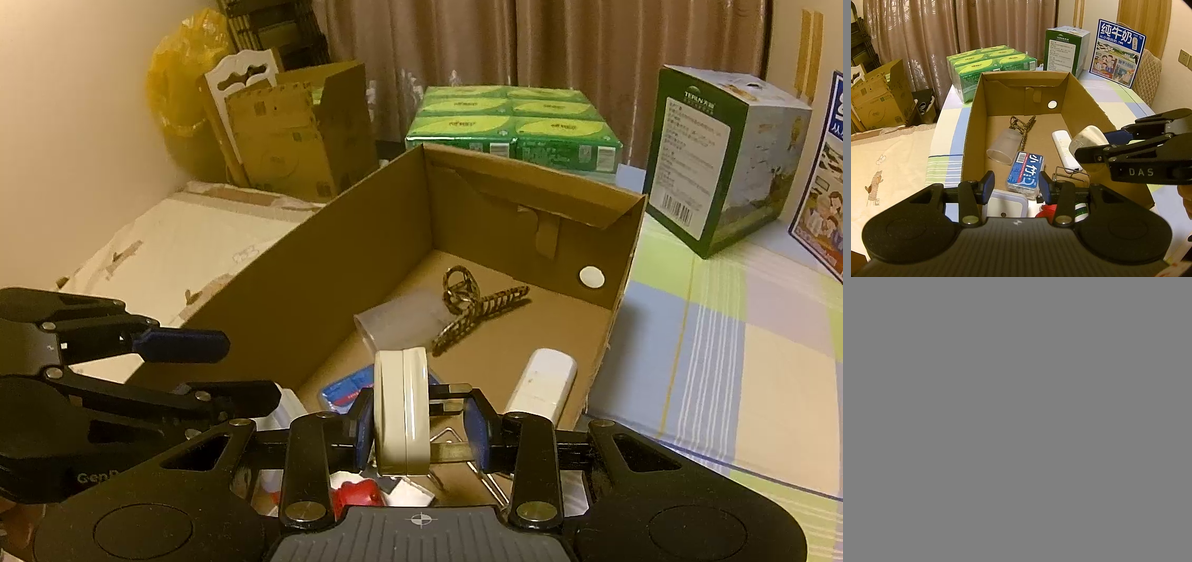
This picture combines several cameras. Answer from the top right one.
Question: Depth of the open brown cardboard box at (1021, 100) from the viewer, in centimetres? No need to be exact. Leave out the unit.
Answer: 39

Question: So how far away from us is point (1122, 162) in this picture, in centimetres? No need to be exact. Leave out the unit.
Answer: 10

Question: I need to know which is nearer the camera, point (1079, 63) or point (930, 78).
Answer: point (1079, 63)

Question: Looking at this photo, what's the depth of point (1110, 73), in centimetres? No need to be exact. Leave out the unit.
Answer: 61

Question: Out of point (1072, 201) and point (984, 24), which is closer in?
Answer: point (1072, 201)

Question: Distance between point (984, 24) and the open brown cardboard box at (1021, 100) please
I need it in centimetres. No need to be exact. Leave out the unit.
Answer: 118

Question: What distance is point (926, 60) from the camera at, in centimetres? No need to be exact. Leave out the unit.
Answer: 126

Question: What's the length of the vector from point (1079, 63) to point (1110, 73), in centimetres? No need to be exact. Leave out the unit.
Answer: 24

